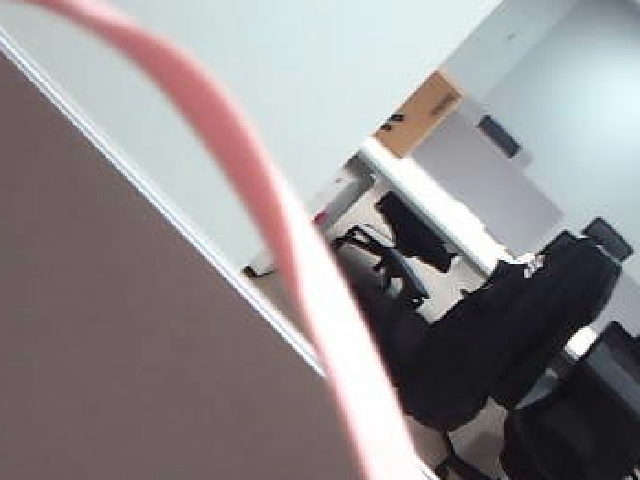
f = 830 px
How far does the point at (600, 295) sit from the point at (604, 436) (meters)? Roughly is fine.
0.62 meters
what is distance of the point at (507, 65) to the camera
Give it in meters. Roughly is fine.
5.37 meters
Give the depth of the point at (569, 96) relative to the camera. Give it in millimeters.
5264 millimeters
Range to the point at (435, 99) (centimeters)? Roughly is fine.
346 centimeters
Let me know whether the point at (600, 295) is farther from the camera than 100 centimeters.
yes
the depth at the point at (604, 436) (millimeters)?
2942 millimeters
